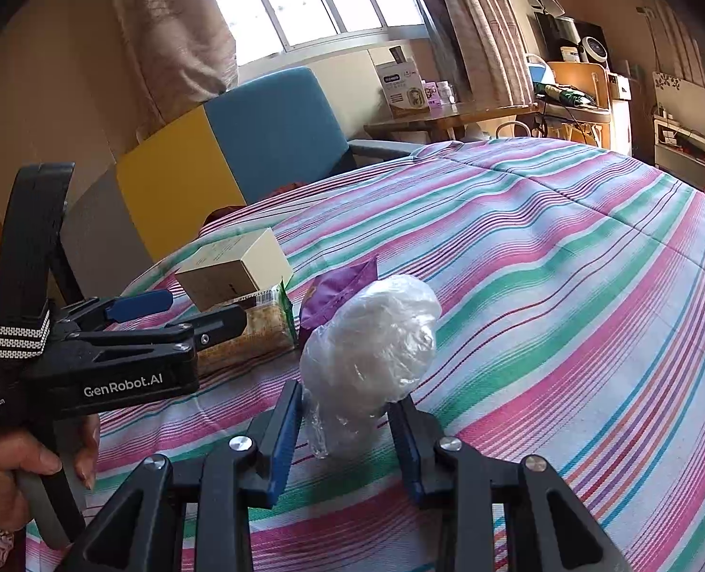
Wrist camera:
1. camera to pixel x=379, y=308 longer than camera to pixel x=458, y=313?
No
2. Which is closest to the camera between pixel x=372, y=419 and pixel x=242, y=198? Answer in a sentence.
Of pixel x=372, y=419 and pixel x=242, y=198, the camera is closer to pixel x=372, y=419.
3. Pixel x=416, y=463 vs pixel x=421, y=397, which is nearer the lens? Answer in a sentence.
Between pixel x=416, y=463 and pixel x=421, y=397, the lens is nearest to pixel x=416, y=463.
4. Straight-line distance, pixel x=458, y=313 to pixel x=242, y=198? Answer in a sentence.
Pixel x=458, y=313 and pixel x=242, y=198 sit about 33.0 inches from each other.
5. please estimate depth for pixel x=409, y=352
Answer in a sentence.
The camera depth at pixel x=409, y=352 is 3.8 inches.
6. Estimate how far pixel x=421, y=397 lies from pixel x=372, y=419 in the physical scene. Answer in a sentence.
The distance from pixel x=372, y=419 to pixel x=421, y=397 is 1.3 inches.
